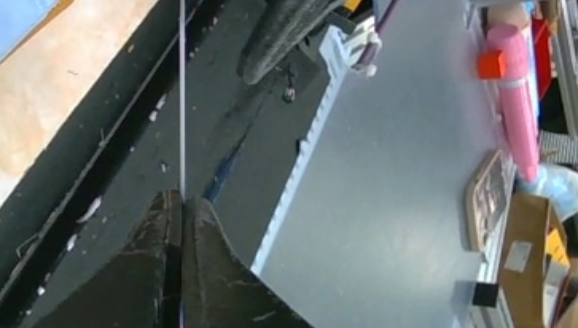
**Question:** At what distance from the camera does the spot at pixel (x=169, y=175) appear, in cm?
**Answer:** about 33.3 cm

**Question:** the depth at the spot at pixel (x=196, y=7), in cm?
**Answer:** about 36.5 cm

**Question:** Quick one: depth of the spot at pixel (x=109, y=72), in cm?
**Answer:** about 29.7 cm

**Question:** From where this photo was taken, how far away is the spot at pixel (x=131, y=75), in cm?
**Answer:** about 31.2 cm

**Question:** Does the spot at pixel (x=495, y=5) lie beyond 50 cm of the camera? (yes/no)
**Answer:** yes

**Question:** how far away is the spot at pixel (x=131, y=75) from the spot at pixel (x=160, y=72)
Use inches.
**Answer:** about 0.9 in

